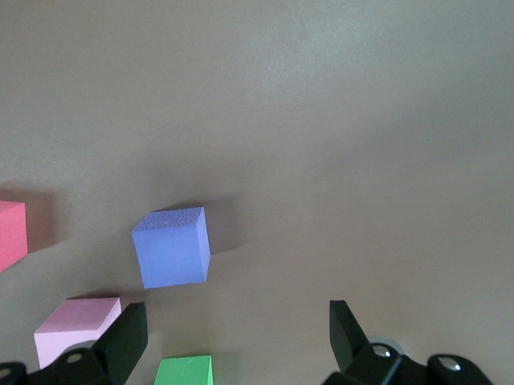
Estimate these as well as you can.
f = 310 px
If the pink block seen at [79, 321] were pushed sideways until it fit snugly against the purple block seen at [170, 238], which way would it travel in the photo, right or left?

Right

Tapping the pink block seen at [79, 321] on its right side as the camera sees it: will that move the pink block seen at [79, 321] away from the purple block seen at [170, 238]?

Yes

